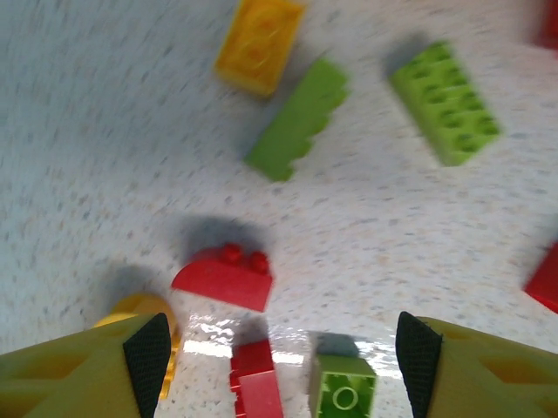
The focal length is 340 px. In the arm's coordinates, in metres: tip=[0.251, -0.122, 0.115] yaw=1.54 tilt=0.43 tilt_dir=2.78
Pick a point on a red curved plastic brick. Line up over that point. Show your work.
Red curved plastic brick: at (541, 287)
Going straight down, the gripper lands at: (261, 267)
Error right in the picture ≈ 0.175 m
Error up in the picture ≈ -0.022 m
Picture right, in the arm's axes = (cos(yaw), sin(yaw)) = (cos(1.54), sin(1.54)) = (0.031, 1.000)
Picture up, in the arm's axes = (-sin(yaw), cos(yaw)) = (-1.000, 0.031)
Move = error right × picture right + error up × picture up = 0.175 × (0.031, 1.000) + (-0.022) × (-1.000, 0.031) = (0.027, 0.174) m
New position = tip + move = (0.251, -0.122) + (0.027, 0.174) = (0.278, 0.052) m
Length of the move = √(0.027² + 0.174²) = 0.176 m
Lined up before moving (within 0.02 m)? 0.176 ≥ 0.02, so no
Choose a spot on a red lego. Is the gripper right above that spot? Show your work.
Red lego: at (227, 276)
Going straight down, the gripper lands at: (261, 267)
Error right in the picture ≈ -0.017 m
Error up in the picture ≈ -0.004 m
Picture right, in the arm's axes = (cos(yaw), sin(yaw)) = (cos(1.54), sin(1.54)) = (0.031, 1.000)
Picture up, in the arm's axes = (-sin(yaw), cos(yaw)) = (-1.000, 0.031)
Move = error right × picture right + error up × picture up = -0.017 × (0.031, 1.000) + (-0.004) × (-1.000, 0.031) = (0.003, -0.017) m
New position = tip + move = (0.251, -0.122) + (0.003, -0.017) = (0.254, -0.139) m
Length of the move = √(0.003² + (-0.017)²) = 0.017 m
Lined up (within 0.02 m)? 0.017 < 0.02, so yes
